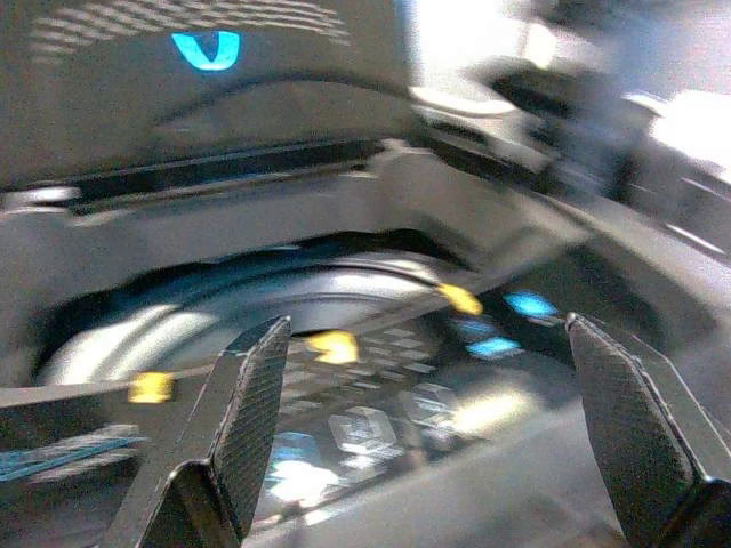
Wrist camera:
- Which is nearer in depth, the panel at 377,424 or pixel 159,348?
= panel at 377,424
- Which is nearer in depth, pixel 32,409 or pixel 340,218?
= pixel 32,409
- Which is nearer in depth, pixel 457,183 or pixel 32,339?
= pixel 32,339
